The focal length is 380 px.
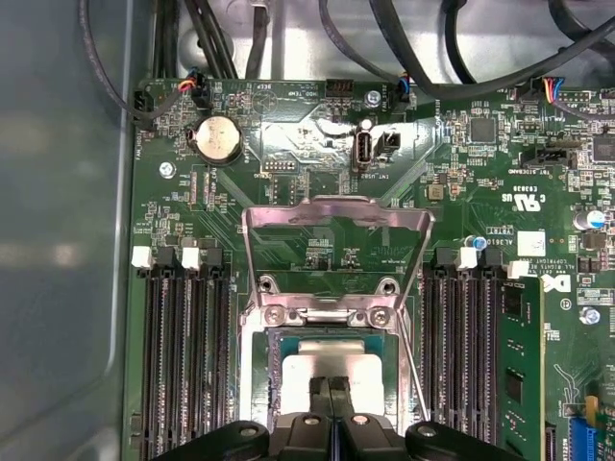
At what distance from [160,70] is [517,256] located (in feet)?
0.65

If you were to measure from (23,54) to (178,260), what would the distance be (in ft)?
0.29

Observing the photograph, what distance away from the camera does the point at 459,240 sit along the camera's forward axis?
0.18 meters

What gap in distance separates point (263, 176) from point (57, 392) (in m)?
0.12

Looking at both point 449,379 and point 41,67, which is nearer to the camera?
point 41,67

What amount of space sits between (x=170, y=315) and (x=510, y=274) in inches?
5.79

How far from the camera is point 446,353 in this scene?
170mm

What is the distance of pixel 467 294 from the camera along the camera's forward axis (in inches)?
6.68

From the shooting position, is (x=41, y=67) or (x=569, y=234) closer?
(x=41, y=67)

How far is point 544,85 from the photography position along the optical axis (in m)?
0.16

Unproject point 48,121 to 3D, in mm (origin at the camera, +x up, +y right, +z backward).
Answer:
(37, -83, -121)

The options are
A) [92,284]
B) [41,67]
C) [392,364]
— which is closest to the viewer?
[41,67]

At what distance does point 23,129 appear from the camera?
0.362 feet

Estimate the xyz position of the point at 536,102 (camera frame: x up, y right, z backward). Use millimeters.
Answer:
(63, 109, -179)

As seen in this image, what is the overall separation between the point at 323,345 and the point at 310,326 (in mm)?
14

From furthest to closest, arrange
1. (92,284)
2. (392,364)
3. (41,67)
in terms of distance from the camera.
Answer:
(392,364) → (92,284) → (41,67)

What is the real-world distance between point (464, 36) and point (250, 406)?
21.0cm

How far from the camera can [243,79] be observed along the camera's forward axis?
0.588ft

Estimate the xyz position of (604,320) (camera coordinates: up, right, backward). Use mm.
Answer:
(-39, 138, -174)

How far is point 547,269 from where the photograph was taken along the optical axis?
0.574ft

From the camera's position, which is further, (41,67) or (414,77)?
(414,77)

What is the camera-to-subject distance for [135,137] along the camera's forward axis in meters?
0.18

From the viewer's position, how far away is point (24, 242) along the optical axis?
4.39 inches
